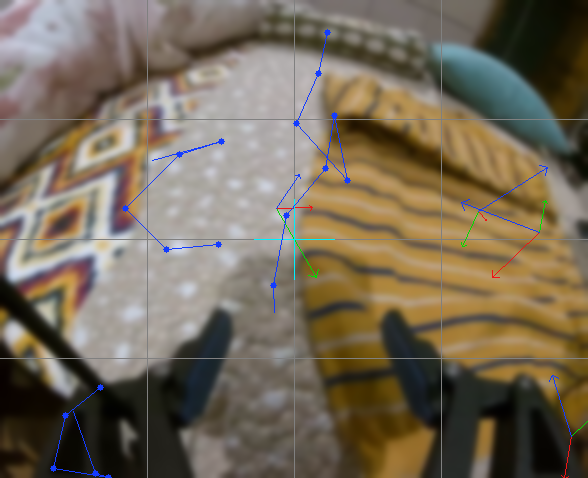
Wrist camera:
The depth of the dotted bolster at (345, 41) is 48.0 cm.
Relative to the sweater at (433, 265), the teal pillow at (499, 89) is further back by 20.9 cm.
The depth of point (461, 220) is 24.1 cm.
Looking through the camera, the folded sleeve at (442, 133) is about 30.6 cm away.
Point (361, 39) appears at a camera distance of 46.8 cm.
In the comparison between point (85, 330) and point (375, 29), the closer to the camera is point (85, 330).
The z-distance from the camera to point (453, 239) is 22.5 cm.
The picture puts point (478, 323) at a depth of 16.1 cm.
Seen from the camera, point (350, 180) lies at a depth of 24.1 cm.
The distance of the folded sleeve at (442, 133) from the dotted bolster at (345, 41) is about 35.9 cm.
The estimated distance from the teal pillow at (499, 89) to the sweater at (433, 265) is 55.3 cm.
